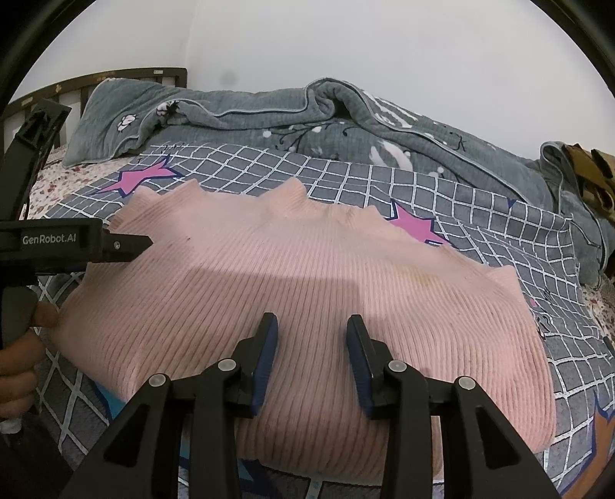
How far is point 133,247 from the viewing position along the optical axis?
135 mm

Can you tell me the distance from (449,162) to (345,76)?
0.569 metres

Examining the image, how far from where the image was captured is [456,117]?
0.599m

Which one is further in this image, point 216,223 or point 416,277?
point 216,223

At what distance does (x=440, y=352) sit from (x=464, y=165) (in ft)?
1.460

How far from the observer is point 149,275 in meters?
0.132

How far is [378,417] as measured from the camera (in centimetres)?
6.6

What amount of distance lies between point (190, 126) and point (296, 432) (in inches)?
24.77

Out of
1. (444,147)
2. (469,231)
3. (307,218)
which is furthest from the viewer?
(444,147)

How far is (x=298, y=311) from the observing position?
5.21 inches

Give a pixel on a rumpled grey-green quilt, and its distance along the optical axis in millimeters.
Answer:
(307, 123), 455 millimeters

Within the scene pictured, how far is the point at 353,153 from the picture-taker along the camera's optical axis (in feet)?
1.412

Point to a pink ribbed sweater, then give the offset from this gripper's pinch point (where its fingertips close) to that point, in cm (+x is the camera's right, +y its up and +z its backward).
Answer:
(307,299), offset (-0.4, 1.4, -1.2)

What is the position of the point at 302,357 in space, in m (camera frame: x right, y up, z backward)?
(-0.005, -0.046, -0.108)

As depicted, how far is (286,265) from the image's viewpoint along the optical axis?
164 mm

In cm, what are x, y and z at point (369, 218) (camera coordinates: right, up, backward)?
(7.1, 5.4, -28.1)

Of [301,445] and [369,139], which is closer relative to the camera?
[301,445]

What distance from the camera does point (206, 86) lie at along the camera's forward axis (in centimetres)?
81.7

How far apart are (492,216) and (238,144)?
544 millimetres

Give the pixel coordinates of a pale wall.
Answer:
(384, 46)
